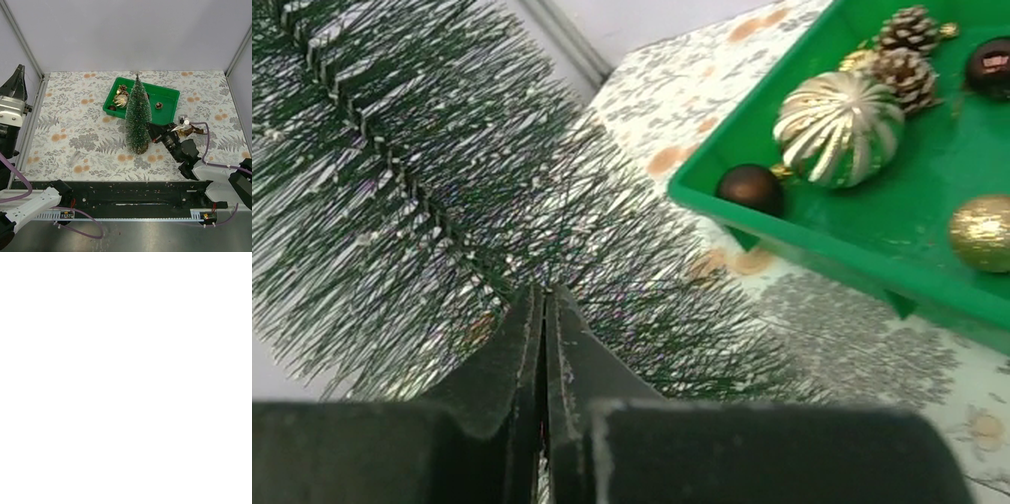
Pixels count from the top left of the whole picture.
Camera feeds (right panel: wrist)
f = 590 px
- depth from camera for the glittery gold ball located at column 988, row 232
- Roughly 27.3 centimetres.
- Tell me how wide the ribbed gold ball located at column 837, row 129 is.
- Roughly 7.4 centimetres.
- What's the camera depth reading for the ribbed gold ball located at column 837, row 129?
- Roughly 35.4 centimetres.
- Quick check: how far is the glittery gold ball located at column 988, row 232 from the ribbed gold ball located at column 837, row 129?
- Roughly 10.6 centimetres.
